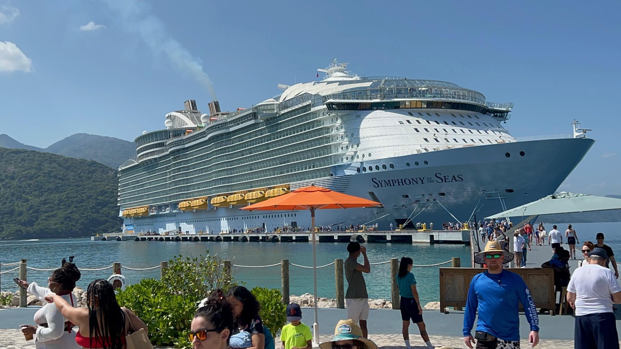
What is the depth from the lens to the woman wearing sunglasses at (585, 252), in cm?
666.4
